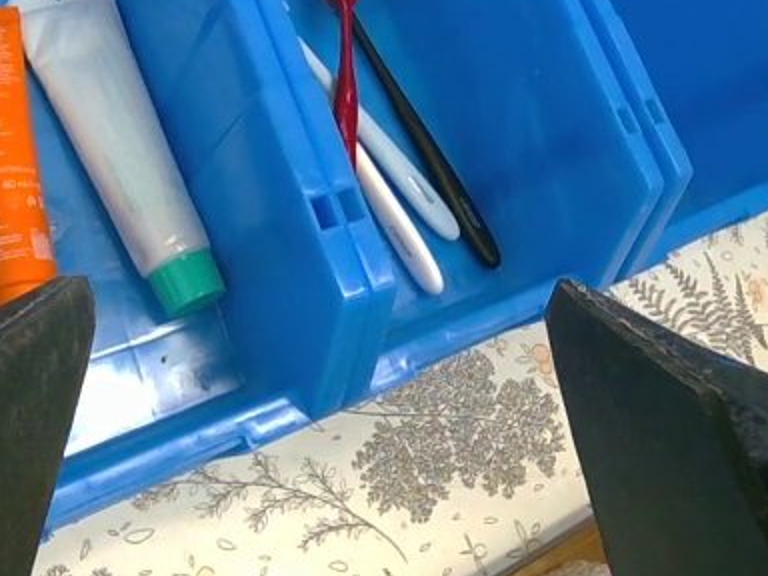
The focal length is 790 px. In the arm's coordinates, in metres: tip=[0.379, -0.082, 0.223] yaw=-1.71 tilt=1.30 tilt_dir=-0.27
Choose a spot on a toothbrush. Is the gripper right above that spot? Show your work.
Toothbrush: at (395, 227)
Going straight down, the gripper lands at: (118, 417)
Gap right in the picture ~ 0.121 m
Gap up in the picture ~ 0.097 m
Picture right, in the arm's axes = (cos(yaw), sin(yaw)) = (cos(-1.71), sin(-1.71)) = (-0.139, -0.990)
Picture up, in the arm's axes = (-sin(yaw), cos(yaw)) = (0.990, -0.139)
Move = gap right * picture right + gap up * picture up = 0.121 * (-0.139, -0.990) + 0.097 * (0.990, -0.139) = (0.079, -0.133) m
Goal = tip + move = (0.379, -0.082) + (0.079, -0.133) = (0.458, -0.215) m
Distance to move = sqrt(0.079**2 + (-0.133)**2) = 0.155 m
Lined up (within 0.02 m)? 0.155 >= 0.02, so no
